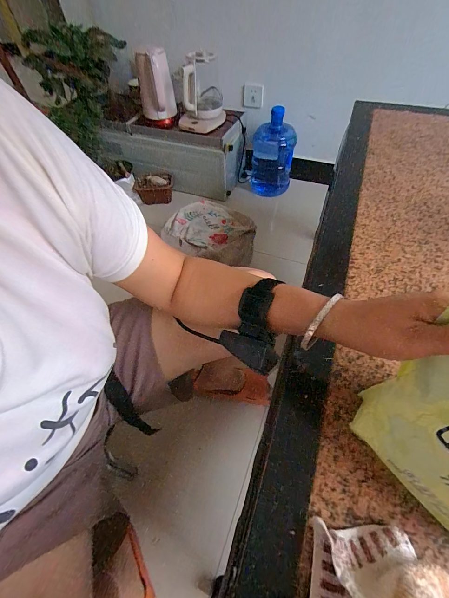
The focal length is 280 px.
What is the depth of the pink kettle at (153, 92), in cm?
115.1
